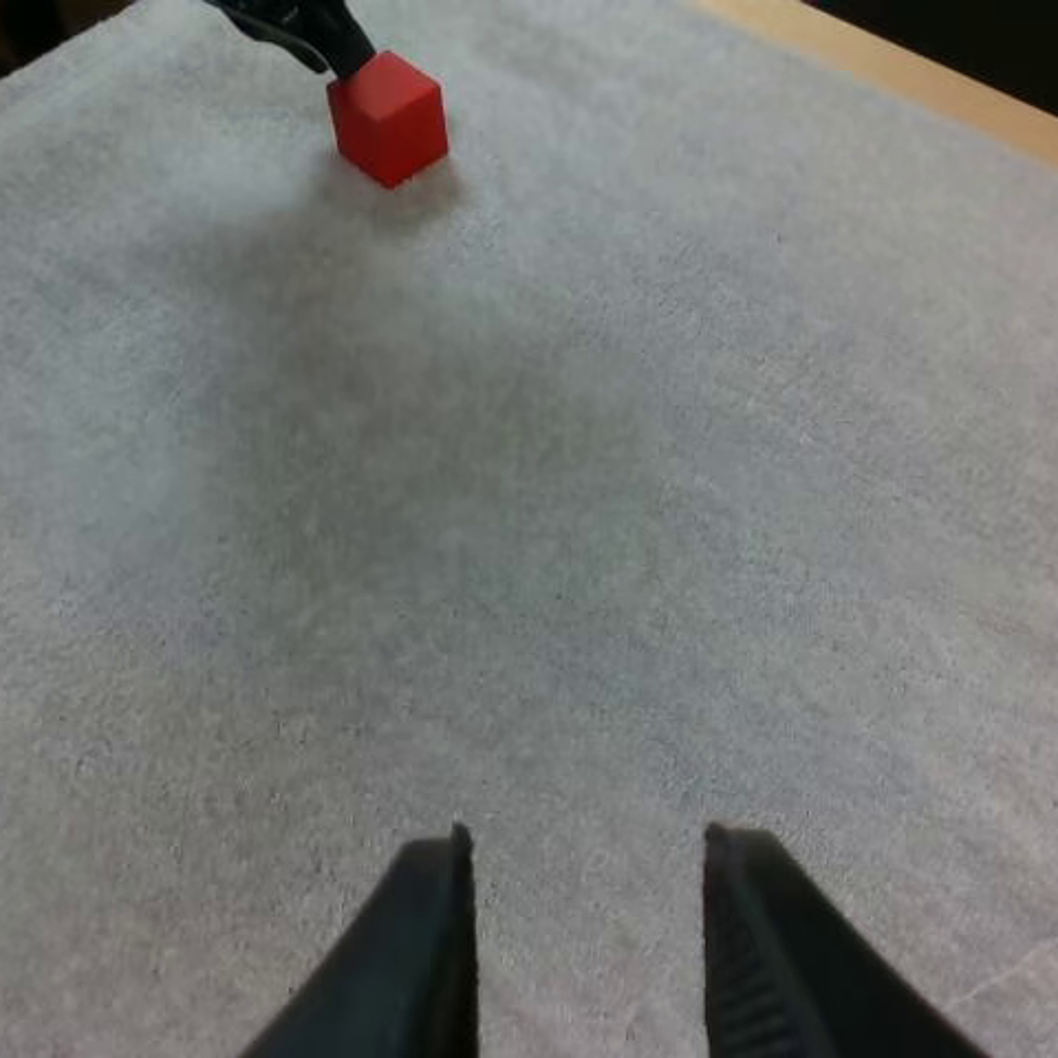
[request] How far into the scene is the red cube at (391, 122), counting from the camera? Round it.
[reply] Approximately 0.63m.
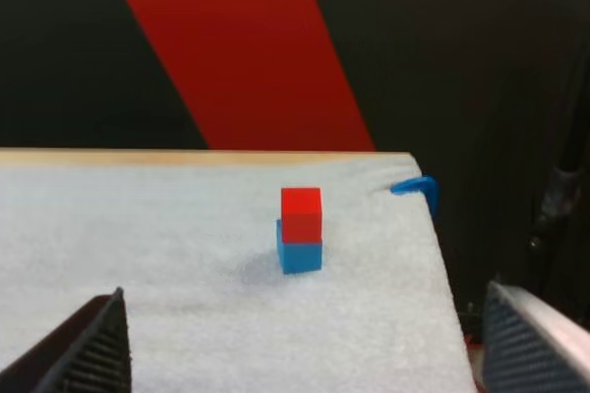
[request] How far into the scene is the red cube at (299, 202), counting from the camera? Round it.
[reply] Approximately 0.59m.
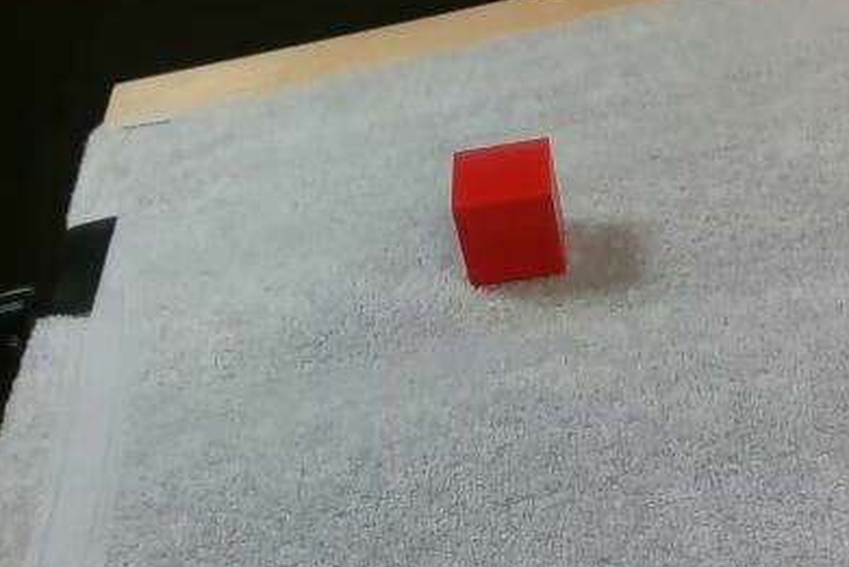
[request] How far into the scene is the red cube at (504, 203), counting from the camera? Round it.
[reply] Approximately 0.50m.
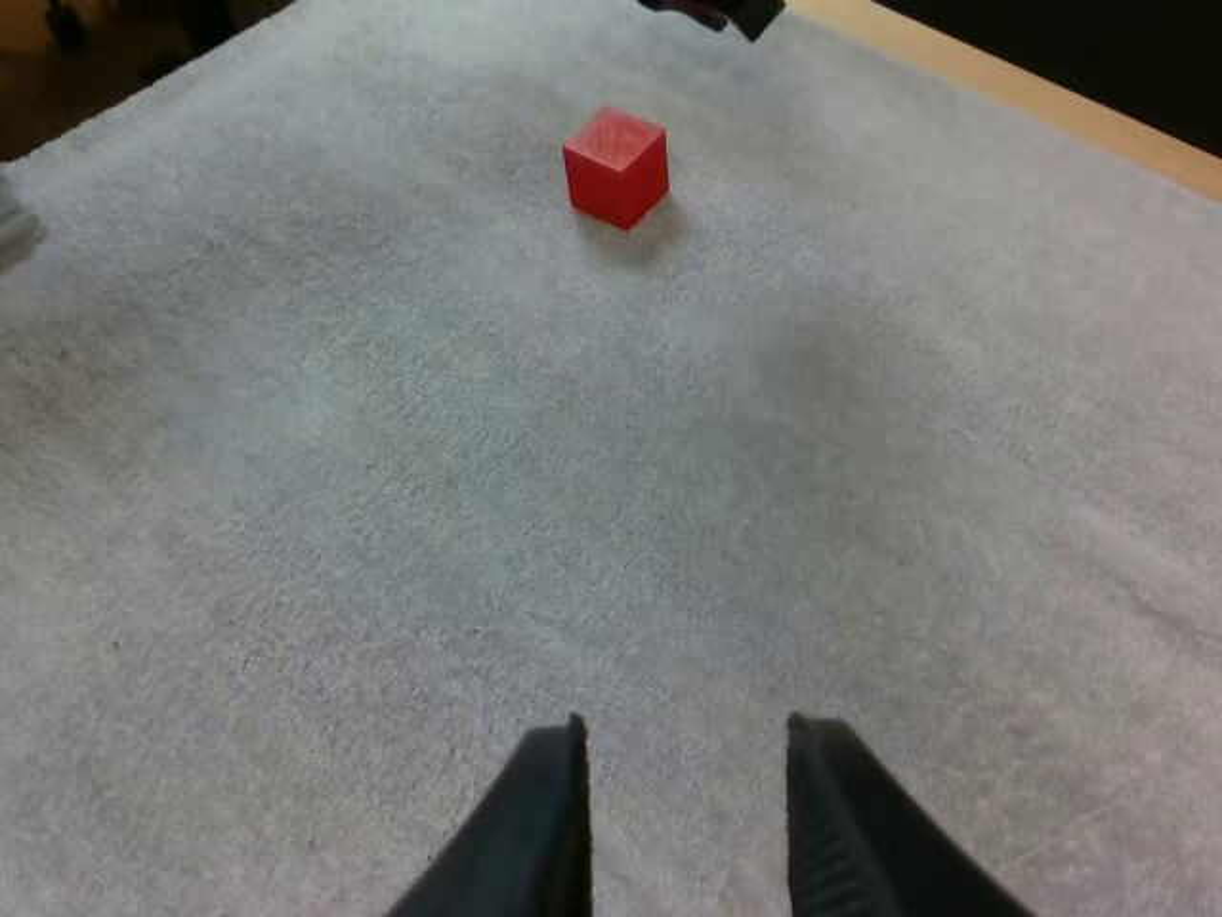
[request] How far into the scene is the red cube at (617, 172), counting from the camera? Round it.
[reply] Approximately 0.59m.
